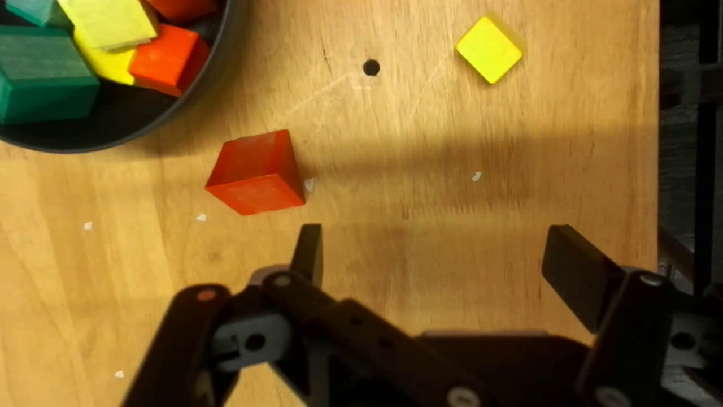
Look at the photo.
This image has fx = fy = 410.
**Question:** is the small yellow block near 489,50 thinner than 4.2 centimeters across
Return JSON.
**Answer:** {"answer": true}

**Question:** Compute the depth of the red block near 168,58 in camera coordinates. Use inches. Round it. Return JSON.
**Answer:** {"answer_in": 9}

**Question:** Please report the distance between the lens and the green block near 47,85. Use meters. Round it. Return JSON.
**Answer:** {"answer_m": 0.20}

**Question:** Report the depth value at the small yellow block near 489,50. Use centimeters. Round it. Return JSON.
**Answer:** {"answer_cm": 21}

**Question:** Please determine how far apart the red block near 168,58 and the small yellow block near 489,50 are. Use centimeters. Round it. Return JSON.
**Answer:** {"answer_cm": 17}

